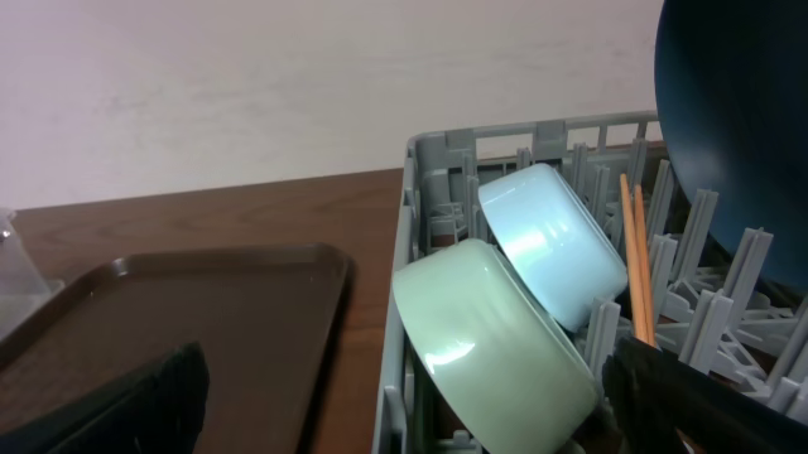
Question: Along the tool's pointing axis, how far past the tip is the brown tray at column 245, row 300?
1. 25.0 cm
2. 40.0 cm
Answer: 1

Question: Is the brown tray at column 245, row 300 on the left or right of the gripper as seen in the photo?
1. left
2. right
Answer: 1

